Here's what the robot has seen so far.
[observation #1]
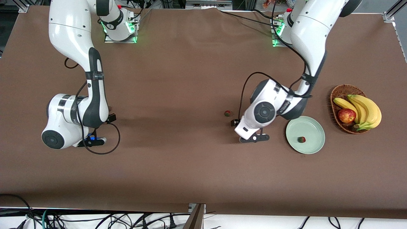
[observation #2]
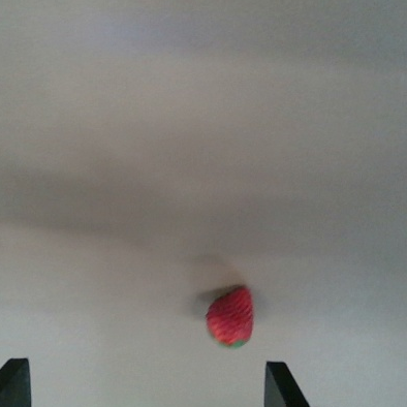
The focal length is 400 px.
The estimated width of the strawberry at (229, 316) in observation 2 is 1.2 inches.
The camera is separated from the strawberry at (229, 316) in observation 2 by 9.8 inches.
